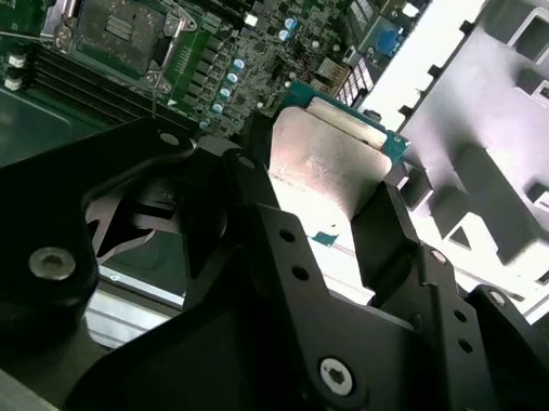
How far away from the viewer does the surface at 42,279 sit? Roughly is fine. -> 7cm.
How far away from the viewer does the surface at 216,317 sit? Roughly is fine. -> 8cm.
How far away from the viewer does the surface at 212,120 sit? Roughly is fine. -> 36cm.
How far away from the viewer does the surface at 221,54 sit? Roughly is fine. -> 33cm.
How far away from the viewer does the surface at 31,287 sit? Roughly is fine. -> 6cm.
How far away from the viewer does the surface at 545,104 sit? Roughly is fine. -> 35cm.
